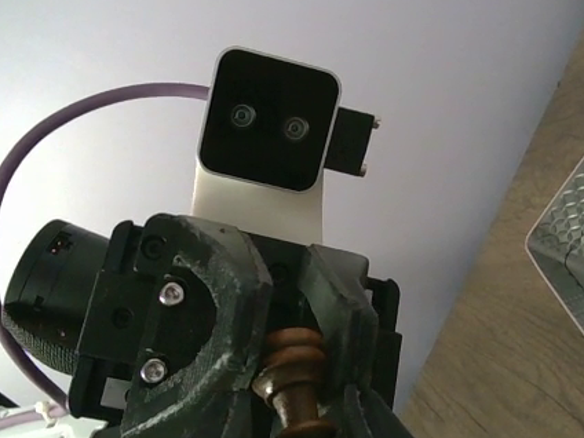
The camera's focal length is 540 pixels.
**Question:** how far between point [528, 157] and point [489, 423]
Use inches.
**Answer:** 13.3 inches

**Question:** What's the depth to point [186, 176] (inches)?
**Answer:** 28.6 inches

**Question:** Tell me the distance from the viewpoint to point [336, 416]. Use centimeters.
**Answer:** 9.7 centimeters

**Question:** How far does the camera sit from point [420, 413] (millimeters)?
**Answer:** 658 millimeters

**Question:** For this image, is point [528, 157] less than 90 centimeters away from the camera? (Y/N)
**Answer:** Y

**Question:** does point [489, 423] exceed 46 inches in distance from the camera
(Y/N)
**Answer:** N

